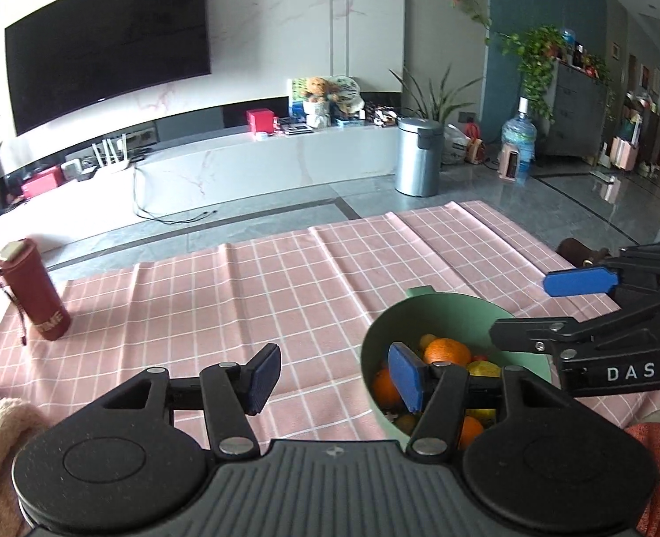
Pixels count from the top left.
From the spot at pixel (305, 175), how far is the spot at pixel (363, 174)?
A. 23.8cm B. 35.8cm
B. 35.8cm
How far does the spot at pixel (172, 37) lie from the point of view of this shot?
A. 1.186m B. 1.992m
A. 1.186m
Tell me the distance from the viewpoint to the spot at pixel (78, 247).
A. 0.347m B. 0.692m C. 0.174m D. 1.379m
D. 1.379m
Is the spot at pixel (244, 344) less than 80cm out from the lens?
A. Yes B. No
A. Yes
